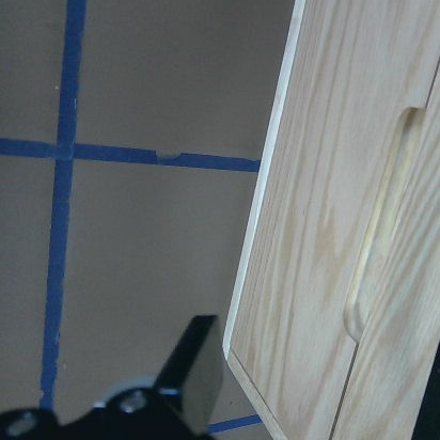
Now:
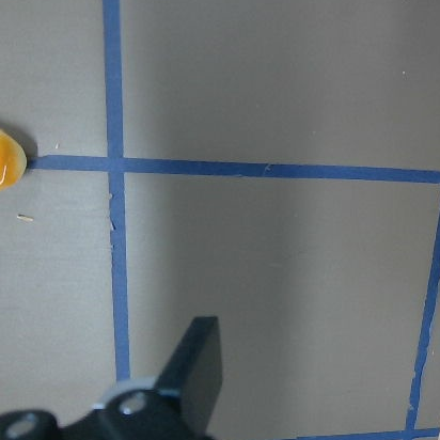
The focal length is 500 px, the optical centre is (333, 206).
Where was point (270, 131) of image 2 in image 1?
out of view
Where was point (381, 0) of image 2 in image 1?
out of view
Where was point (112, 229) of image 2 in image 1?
out of view
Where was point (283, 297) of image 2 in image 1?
out of view
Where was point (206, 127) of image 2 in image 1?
out of view
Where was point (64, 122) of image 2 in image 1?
out of view
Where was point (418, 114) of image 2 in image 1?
[4, 67]
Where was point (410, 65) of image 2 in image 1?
out of view
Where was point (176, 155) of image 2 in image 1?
out of view
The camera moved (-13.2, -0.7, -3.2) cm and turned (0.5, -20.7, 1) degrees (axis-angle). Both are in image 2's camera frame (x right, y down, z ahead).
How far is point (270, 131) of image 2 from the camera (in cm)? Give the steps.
In image 1: out of view, so can't triangulate
Depth ≈ 33.4 cm
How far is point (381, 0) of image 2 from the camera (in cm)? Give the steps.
In image 1: out of view, so can't triangulate
Depth ≈ 32.1 cm
